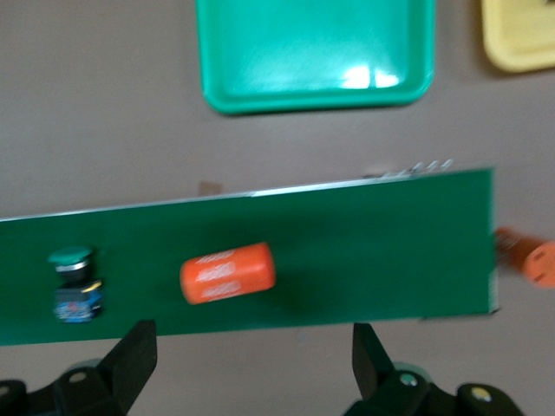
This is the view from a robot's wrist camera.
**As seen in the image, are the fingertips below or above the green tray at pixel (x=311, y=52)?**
In the image, the fingertips are below the green tray at pixel (x=311, y=52).

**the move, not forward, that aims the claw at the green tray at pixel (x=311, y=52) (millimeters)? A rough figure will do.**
50 mm to the right and 213 mm up, roughly.

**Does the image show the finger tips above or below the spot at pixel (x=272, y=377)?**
In the image, the finger tips are above the spot at pixel (x=272, y=377).

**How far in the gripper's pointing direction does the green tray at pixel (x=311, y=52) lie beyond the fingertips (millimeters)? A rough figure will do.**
Estimated 245 mm.

